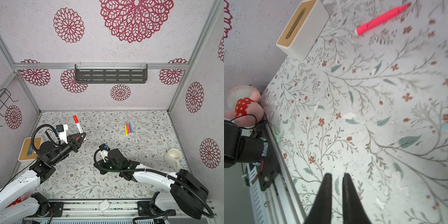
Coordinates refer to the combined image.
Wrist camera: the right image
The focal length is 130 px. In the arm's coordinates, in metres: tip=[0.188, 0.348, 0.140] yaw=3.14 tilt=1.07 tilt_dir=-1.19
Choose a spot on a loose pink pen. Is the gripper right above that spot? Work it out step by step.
Loose pink pen: pixel (382, 18)
Going straight down, the gripper lands at: (382, 179)
Offset right in the image: about 0.058 m
Offset up in the image: about 0.297 m
Image right, in the arm's axes = (cos(yaw), sin(yaw)) = (cos(3.14), sin(3.14)) = (-1.000, 0.002)
Image up, in the arm's axes = (-sin(yaw), cos(yaw)) = (-0.002, -1.000)
Move = offset right * image right + offset up * image up = 0.058 * (-1.000, 0.002) + 0.297 * (-0.002, -1.000) = (-0.059, -0.297) m
Target = tip + move = (0.188, 0.348) + (-0.059, -0.297) = (0.129, 0.051) m
Length of the move = sqrt((-0.059)^2 + (-0.297)^2) = 0.303 m
Lined up (within 0.02 m)? 0.303 >= 0.02, so no
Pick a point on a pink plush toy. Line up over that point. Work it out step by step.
Pink plush toy: pixel (244, 106)
Going straight down, the gripper lands at: (382, 179)
Offset right in the image: about -0.389 m
Offset up in the image: about 0.199 m
Image right, in the arm's axes = (cos(yaw), sin(yaw)) = (cos(3.14), sin(3.14)) = (-1.000, 0.002)
Image up, in the arm's axes = (-sin(yaw), cos(yaw)) = (-0.002, -1.000)
Move = offset right * image right + offset up * image up = -0.389 * (-1.000, 0.002) + 0.199 * (-0.002, -1.000) = (0.389, -0.200) m
Target = tip + move = (0.188, 0.348) + (0.389, -0.200) = (0.577, 0.148) m
Length of the move = sqrt(0.389^2 + (-0.200)^2) = 0.437 m
Lined up to begin with (within 0.02 m)? 0.437 >= 0.02, so no
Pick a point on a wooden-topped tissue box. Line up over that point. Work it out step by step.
Wooden-topped tissue box: pixel (302, 29)
Going straight down, the gripper lands at: (382, 179)
Offset right in the image: about -0.152 m
Offset up in the image: about 0.379 m
Image right, in the arm's axes = (cos(yaw), sin(yaw)) = (cos(3.14), sin(3.14)) = (-1.000, 0.002)
Image up, in the arm's axes = (-sin(yaw), cos(yaw)) = (-0.002, -1.000)
Move = offset right * image right + offset up * image up = -0.152 * (-1.000, 0.002) + 0.379 * (-0.002, -1.000) = (0.151, -0.379) m
Target = tip + move = (0.188, 0.348) + (0.151, -0.379) = (0.339, -0.031) m
Length of the move = sqrt(0.151^2 + (-0.379)^2) = 0.408 m
Lined up to begin with (within 0.02 m)? 0.408 >= 0.02, so no
